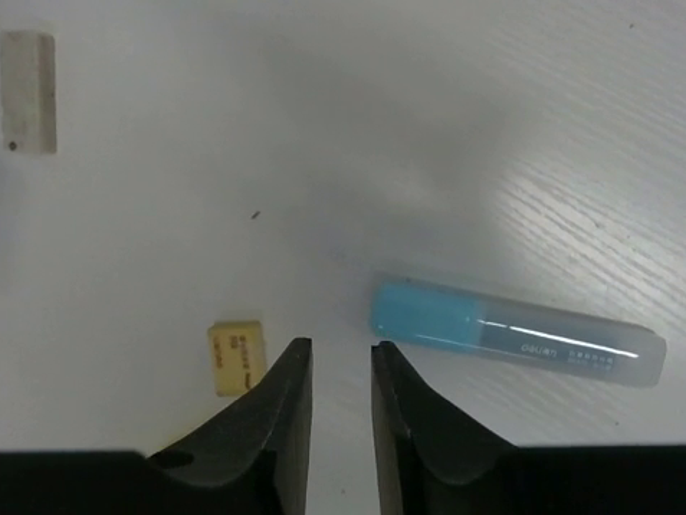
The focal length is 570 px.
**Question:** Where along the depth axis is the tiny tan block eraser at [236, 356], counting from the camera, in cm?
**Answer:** 25.6 cm.

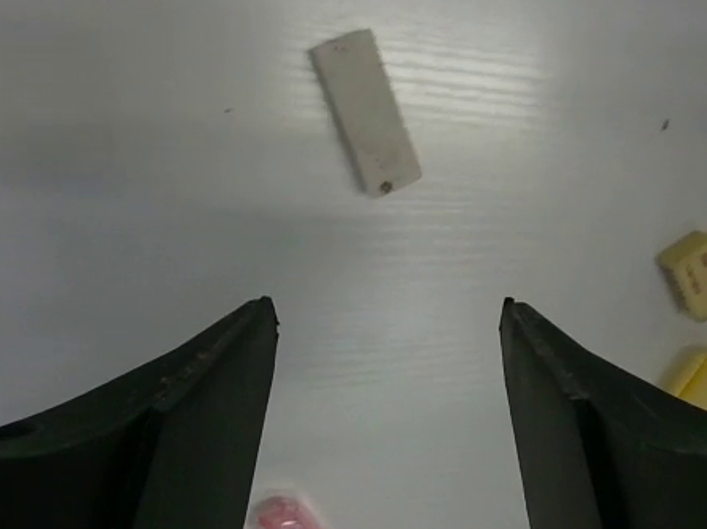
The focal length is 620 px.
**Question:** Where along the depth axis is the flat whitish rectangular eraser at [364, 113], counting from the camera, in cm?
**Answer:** 21.4 cm.

